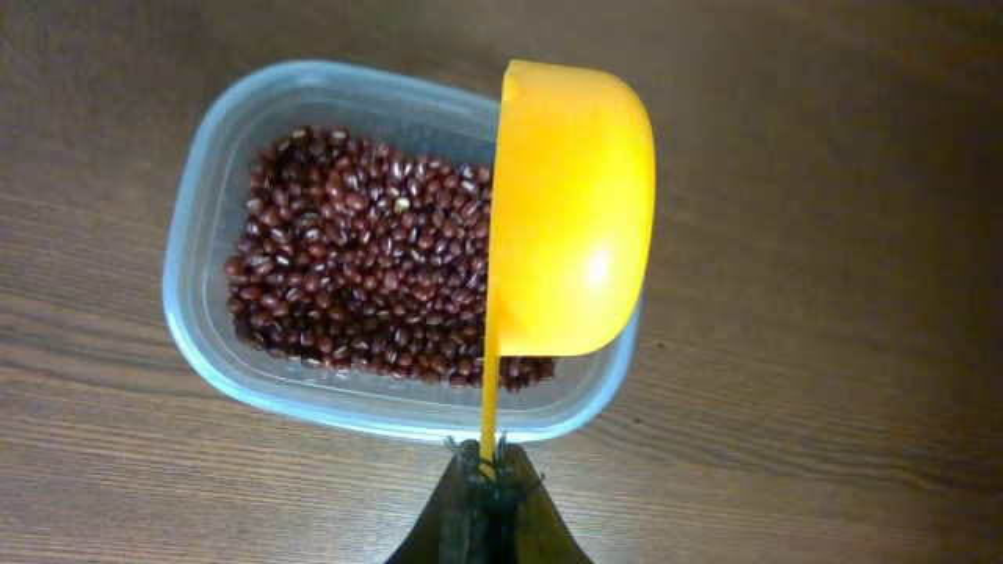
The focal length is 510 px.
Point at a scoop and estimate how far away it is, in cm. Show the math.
Position in the image: (572, 198)
Edges: (489, 259), (643, 272)
Size in the image = √((643 − 489)² + (272 − 259)²) = 155 px
Real size ≈ 3.3 cm
Distance = focal length × real size ÷ size in the image = 510 × 3.3 ÷ 155 = 10.9 cm
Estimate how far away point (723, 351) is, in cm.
28.8
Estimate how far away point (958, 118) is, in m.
0.345
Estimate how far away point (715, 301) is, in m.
0.288
